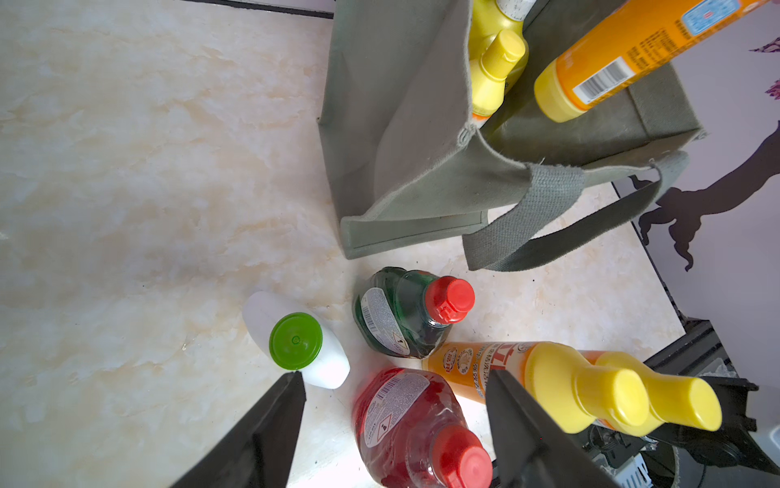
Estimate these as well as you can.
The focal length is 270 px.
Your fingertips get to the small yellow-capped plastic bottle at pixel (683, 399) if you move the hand 18.4 centimeters right, 7.7 centimeters down and 4.7 centimeters forward.
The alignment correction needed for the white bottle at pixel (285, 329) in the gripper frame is 5.8 centimeters left and 2.1 centimeters down.
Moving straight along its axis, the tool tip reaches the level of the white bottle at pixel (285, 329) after 4.7 centimeters.
